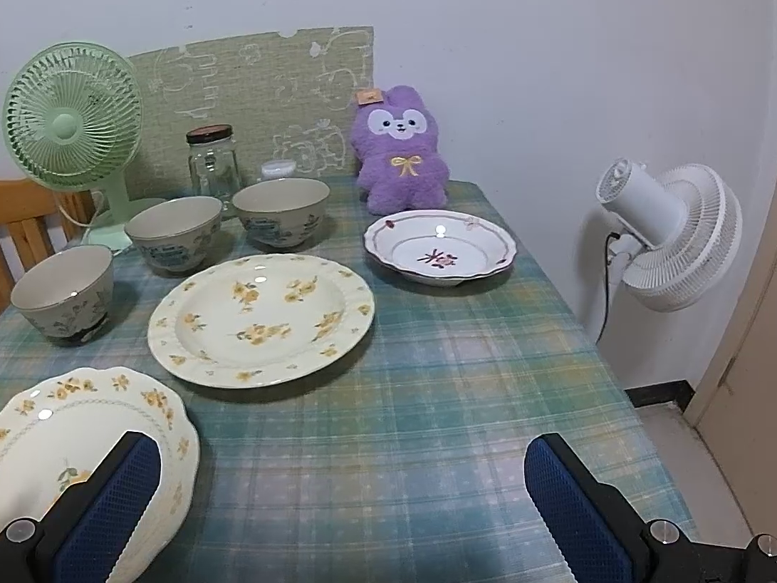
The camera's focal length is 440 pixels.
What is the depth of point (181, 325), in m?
0.394
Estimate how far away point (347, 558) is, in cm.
23.3
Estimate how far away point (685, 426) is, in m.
1.075
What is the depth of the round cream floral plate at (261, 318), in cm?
39.4
